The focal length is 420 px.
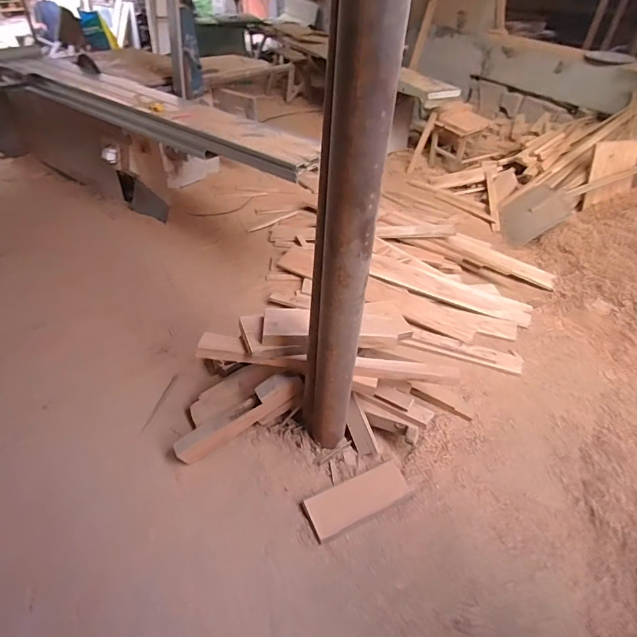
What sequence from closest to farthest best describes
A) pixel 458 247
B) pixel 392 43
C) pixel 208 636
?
1. pixel 392 43
2. pixel 208 636
3. pixel 458 247

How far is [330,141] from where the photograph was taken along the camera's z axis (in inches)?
39.38

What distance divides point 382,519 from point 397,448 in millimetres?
306

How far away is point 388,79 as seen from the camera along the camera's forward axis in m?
0.846

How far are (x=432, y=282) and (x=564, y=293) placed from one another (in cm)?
73.1

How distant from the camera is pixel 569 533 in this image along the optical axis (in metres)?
1.529

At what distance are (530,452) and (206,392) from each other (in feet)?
4.596

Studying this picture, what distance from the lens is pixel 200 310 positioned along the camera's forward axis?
2398 millimetres

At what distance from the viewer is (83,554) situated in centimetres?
145.7

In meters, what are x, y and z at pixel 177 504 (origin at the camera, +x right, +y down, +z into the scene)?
(-0.525, 0.694, 1.580)

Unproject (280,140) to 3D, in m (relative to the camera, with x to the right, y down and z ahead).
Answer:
(-0.188, -0.885, 2.114)

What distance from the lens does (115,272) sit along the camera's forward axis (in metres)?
2.683

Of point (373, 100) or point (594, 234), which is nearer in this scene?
point (373, 100)

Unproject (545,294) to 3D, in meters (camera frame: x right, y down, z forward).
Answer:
(1.322, -0.142, 2.470)

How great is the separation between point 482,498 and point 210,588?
1023 mm

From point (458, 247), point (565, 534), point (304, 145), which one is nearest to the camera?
point (565, 534)

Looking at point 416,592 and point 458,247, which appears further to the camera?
point 458,247

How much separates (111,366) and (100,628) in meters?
1.107

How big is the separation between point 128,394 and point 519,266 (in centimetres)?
231.2

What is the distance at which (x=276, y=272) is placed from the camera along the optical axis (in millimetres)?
2642

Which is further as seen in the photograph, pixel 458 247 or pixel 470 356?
pixel 458 247

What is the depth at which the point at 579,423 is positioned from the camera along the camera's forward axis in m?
1.847

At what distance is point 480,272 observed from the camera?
266.6 centimetres
